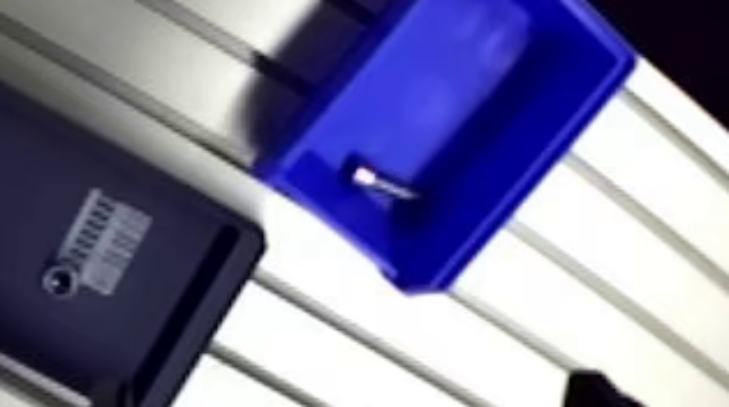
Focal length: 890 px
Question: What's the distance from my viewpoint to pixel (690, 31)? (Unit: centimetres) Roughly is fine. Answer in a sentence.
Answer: The camera depth at pixel (690, 31) is 143 centimetres.

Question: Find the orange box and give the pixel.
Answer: I can't tell, because I don't see any orange box.

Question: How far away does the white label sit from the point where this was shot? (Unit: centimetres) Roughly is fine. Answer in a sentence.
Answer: Relative to the camera, the white label sits at a depth of 46 centimetres.

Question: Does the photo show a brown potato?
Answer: Nope.

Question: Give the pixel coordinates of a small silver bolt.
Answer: (385, 183)

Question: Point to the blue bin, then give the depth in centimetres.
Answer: (470, 47), 47 centimetres

